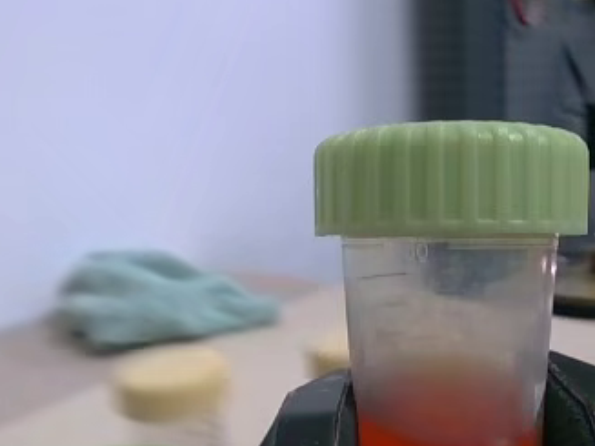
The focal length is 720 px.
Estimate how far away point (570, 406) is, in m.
0.078
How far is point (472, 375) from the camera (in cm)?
7.7
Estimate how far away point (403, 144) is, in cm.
7.0
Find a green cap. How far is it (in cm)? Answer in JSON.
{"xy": [463, 175], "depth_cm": 7.0}
